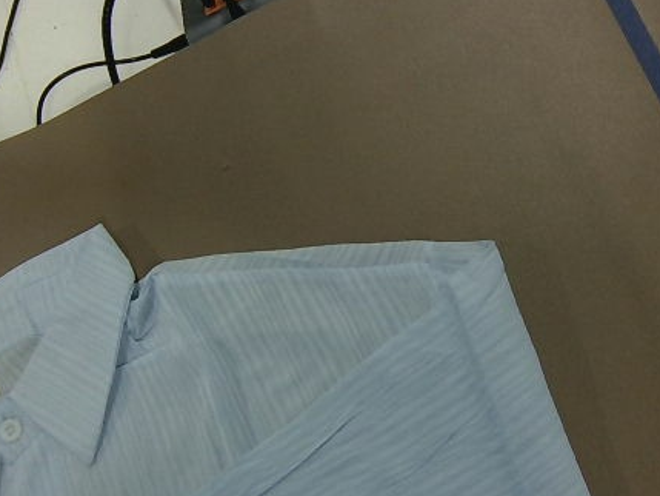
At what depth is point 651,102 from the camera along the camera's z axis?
32.5 cm

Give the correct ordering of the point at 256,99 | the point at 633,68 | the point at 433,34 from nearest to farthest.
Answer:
the point at 633,68 < the point at 433,34 < the point at 256,99

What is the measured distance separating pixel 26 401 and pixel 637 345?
0.314 m

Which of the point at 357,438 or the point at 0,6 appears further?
the point at 0,6

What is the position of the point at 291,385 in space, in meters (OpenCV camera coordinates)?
(-0.019, 0.068, 0.352)

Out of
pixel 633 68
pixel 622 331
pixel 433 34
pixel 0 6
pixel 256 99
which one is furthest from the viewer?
pixel 0 6

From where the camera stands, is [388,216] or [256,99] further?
[256,99]

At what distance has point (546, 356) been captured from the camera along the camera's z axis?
31.7 cm

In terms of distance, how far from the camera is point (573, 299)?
12.55 inches

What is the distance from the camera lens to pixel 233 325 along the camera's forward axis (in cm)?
36.6

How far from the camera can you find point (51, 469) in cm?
38.3

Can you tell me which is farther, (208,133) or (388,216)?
(208,133)

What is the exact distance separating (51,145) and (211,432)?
0.645ft

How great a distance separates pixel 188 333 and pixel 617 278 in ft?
0.695

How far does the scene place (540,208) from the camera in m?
0.331

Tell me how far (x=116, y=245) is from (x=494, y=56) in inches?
8.79

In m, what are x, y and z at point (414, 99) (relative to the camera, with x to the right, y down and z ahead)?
(0.043, -0.076, 0.362)

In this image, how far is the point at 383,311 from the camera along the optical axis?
1.126 ft

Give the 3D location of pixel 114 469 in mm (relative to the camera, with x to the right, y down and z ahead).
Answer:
(-111, 114, 373)

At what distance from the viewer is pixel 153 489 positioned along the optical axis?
364 mm

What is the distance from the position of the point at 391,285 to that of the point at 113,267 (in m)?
0.150

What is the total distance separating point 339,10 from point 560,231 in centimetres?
16.9

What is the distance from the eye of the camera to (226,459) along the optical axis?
1.161 ft
